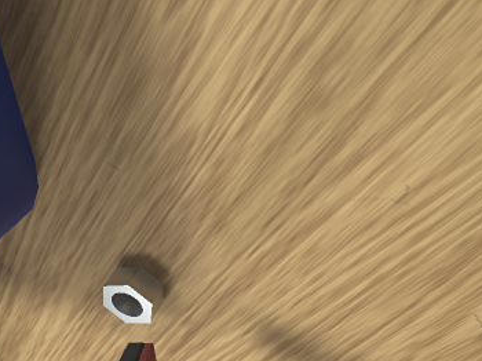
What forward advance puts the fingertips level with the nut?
approx. 24 mm
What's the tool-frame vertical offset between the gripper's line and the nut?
up 5 mm
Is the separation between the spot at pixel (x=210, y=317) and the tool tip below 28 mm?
no
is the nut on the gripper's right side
no
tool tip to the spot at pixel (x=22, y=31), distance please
approx. 114 mm
